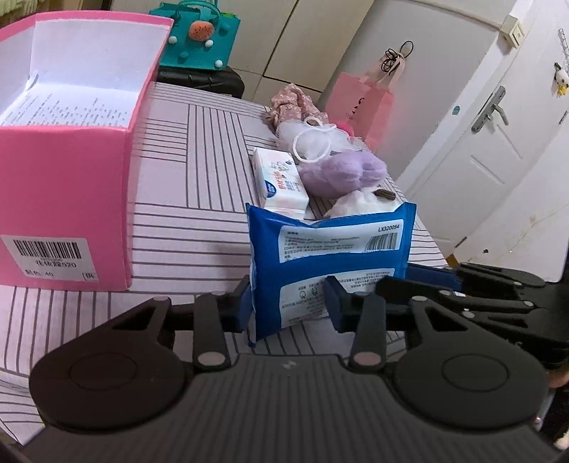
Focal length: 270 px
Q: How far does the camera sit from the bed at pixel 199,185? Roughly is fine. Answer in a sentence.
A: Along the camera's viewing axis, the bed at pixel 199,185 is 23 cm out.
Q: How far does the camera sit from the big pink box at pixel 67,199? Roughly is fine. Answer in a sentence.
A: Along the camera's viewing axis, the big pink box at pixel 67,199 is 7 cm out.
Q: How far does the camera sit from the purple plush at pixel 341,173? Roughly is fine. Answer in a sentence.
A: Along the camera's viewing axis, the purple plush at pixel 341,173 is 21 cm out.
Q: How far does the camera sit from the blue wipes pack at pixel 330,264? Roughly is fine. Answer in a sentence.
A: Along the camera's viewing axis, the blue wipes pack at pixel 330,264 is 15 cm out.
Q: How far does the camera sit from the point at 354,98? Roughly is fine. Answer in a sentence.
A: Along the camera's viewing axis, the point at 354,98 is 96 cm out.
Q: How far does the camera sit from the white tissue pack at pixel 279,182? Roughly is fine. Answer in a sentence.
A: Along the camera's viewing axis, the white tissue pack at pixel 279,182 is 24 cm out.
